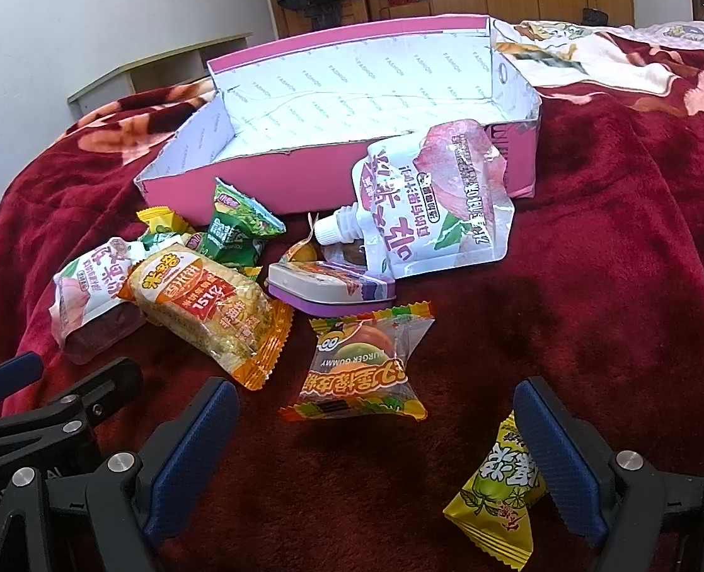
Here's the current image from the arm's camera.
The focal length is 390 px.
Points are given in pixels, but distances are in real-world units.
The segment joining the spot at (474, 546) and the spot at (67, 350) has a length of 223 millimetres.
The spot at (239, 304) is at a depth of 176 millimetres.
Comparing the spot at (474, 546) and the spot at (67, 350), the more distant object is the spot at (67, 350).
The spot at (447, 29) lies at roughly 274 millimetres from the camera.
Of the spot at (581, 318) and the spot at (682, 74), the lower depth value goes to the spot at (581, 318).
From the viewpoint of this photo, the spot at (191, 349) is 185 millimetres away.
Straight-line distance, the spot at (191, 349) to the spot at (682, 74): 736 millimetres.
